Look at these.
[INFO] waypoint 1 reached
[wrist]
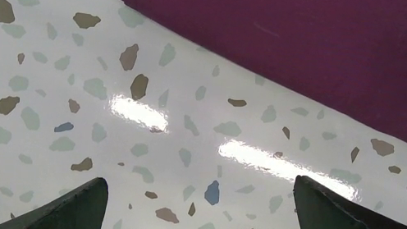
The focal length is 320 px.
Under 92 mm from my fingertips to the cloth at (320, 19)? No
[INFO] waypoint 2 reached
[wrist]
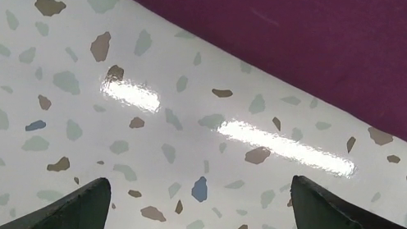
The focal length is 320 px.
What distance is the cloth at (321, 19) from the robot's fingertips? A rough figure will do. 131 mm
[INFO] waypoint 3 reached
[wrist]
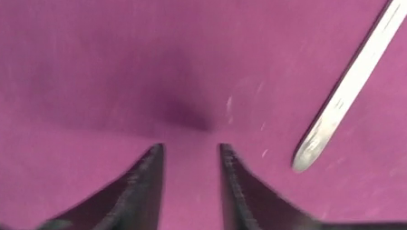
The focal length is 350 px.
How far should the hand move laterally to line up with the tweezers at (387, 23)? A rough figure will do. Right: 80 mm
